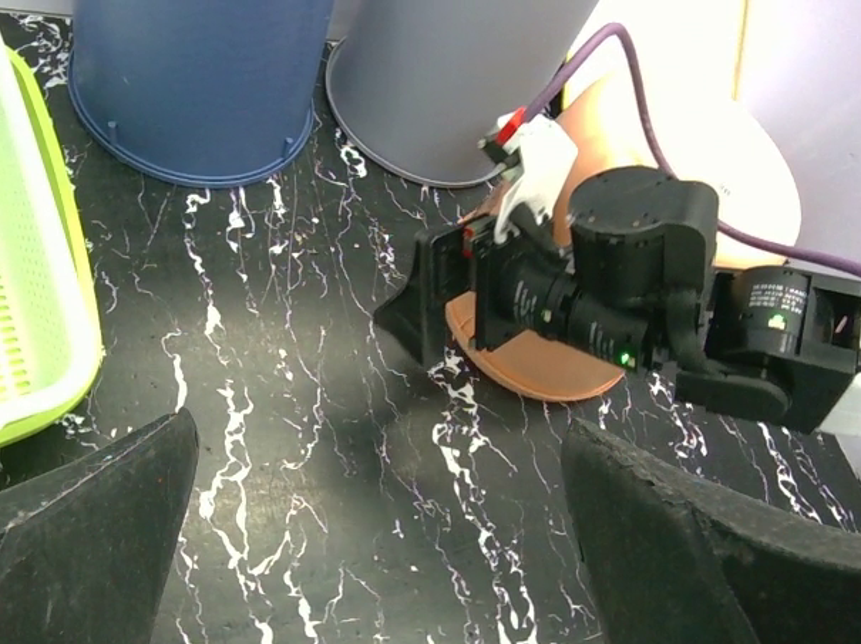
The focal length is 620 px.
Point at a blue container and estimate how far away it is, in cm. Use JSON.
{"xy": [192, 70], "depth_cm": 48.9}
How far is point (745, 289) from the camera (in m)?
0.336
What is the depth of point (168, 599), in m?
0.447
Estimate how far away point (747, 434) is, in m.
0.707
